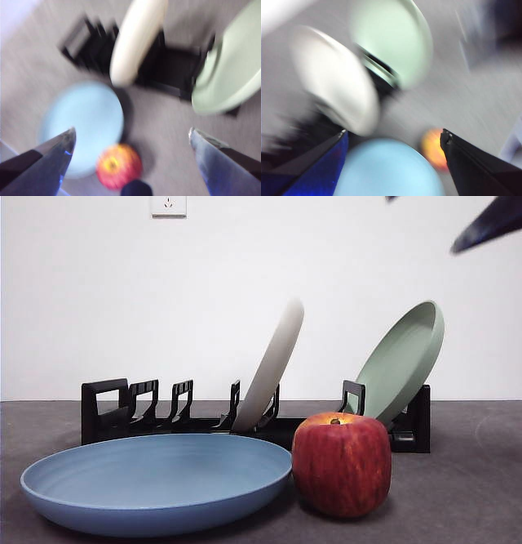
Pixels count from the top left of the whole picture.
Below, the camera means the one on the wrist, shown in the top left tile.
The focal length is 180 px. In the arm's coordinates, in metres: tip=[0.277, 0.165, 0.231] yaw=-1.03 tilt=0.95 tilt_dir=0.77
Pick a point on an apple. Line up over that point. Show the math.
Apple: pixel (119, 165)
Going straight down, the gripper lands at: (170, 176)
Gap right in the image: about -0.068 m
Gap up in the image: about 0.008 m
Image right, in the arm's axes = (cos(yaw), sin(yaw)) = (cos(-1.03), sin(-1.03)) = (0.515, -0.857)
Image up, in the arm's axes = (-sin(yaw), cos(yaw)) = (0.857, 0.515)
Move = gap right * image right + gap up * image up = -0.068 * (0.515, -0.857) + 0.008 * (0.857, 0.515) = (-0.028, 0.062) m
Target = tip + move = (0.277, 0.165) + (-0.028, 0.062) = (0.249, 0.227) m
Distance to move = sqrt((-0.028)^2 + 0.062^2) = 0.068 m
Lined up before the move (within 0.02 m)? 0.068 >= 0.02, so no
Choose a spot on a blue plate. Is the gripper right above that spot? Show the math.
Blue plate: pixel (83, 122)
Going straight down, the gripper lands at: (170, 176)
Gap right in the image: about -0.181 m
Gap up in the image: about 0.114 m
Image right, in the arm's axes = (cos(yaw), sin(yaw)) = (cos(-1.03), sin(-1.03)) = (0.515, -0.857)
Image up, in the arm's axes = (-sin(yaw), cos(yaw)) = (0.857, 0.515)
Move = gap right * image right + gap up * image up = -0.181 * (0.515, -0.857) + 0.114 * (0.857, 0.515) = (0.004, 0.214) m
Target = tip + move = (0.277, 0.165) + (0.004, 0.214) = (0.281, 0.379) m
Distance to move = sqrt(0.004^2 + 0.214^2) = 0.214 m
Lined up (within 0.02 m)? 0.214 >= 0.02, so no
